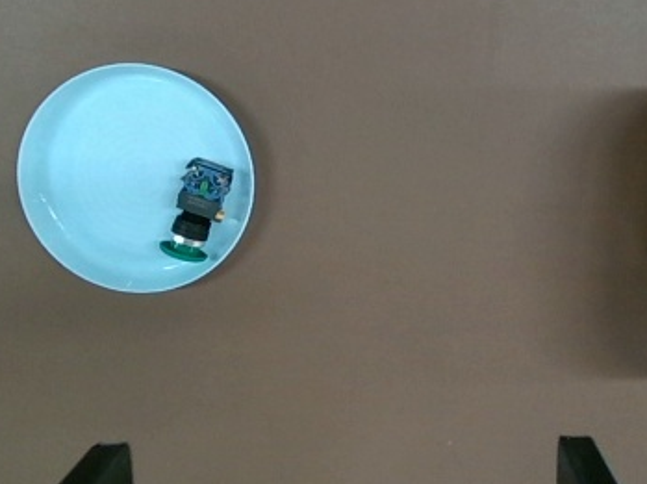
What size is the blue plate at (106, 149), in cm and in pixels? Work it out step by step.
Actual size ≈ 18.8 cm
Opposite edges: (17, 178), (253, 178)
Apparent size = 253 − 17 = 236 px
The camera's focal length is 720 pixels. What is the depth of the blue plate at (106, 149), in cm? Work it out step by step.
Distance from the camera = focal length × actual size / apparent size = 720 × 18.8 / 236 = 57.4 cm
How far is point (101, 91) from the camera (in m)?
0.574
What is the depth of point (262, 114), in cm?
58.4
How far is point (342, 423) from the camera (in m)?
0.634
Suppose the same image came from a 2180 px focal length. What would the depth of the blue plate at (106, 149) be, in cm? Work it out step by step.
Distance from the camera = focal length × actual size / apparent size = 2180 × 18.8 / 236 = 173.7 cm
